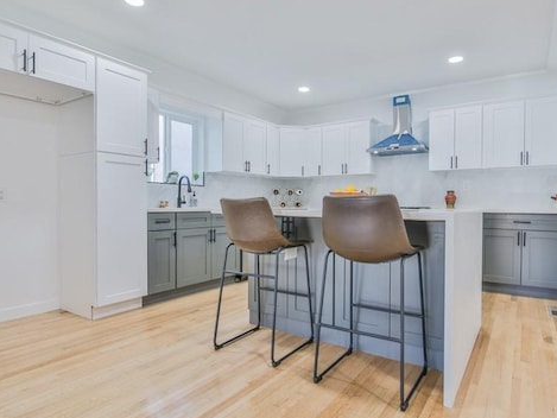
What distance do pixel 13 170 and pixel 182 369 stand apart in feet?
7.74

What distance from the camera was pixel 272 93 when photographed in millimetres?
5325

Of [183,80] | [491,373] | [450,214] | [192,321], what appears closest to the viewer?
[450,214]

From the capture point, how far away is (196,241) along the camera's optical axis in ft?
13.0

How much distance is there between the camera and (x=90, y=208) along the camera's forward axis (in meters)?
3.17

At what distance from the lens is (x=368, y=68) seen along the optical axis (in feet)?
13.9

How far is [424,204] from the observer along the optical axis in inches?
195

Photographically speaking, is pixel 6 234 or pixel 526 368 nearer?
pixel 526 368

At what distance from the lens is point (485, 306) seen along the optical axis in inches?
131

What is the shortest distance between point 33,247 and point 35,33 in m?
1.76

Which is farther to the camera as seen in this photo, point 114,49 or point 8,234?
point 114,49

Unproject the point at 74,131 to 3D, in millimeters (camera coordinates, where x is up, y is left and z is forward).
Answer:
(685, 1792, 3331)

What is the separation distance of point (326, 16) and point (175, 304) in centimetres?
298

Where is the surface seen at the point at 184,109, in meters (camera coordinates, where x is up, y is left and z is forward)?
(1.21, 1.13, 4.51)

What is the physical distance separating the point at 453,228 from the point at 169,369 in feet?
5.77

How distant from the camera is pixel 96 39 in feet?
12.0

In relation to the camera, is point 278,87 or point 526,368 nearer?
point 526,368

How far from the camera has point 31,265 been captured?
3.32 metres

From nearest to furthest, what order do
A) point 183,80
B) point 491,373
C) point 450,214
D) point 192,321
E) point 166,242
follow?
point 450,214, point 491,373, point 192,321, point 166,242, point 183,80

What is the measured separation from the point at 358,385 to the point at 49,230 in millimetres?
3035

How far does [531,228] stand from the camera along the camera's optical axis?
365cm

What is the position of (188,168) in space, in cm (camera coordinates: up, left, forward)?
(53, 116, 482)

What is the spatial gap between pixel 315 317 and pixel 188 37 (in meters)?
2.87
